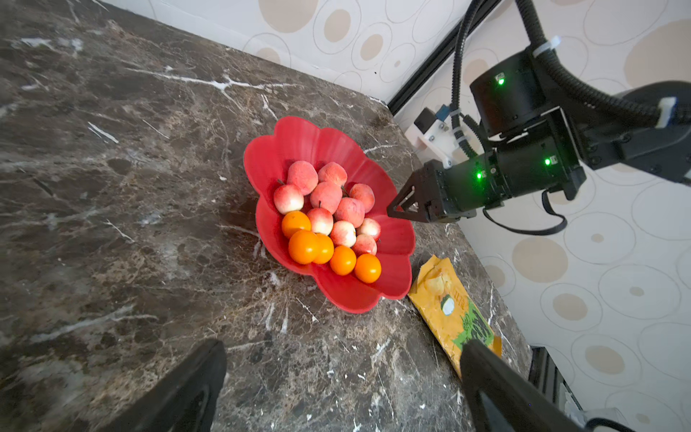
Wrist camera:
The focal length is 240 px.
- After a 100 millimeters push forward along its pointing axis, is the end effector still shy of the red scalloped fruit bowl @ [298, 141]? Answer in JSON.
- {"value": true}
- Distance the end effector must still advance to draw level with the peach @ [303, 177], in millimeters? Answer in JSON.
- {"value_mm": 228}
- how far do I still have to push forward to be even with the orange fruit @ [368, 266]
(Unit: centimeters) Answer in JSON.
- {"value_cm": 17.6}
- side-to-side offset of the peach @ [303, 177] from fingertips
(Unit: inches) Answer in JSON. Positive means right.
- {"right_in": -1.9}
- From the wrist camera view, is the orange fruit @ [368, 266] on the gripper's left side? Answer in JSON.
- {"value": false}
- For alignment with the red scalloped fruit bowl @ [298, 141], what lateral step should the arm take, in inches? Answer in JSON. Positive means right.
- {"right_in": -2.3}
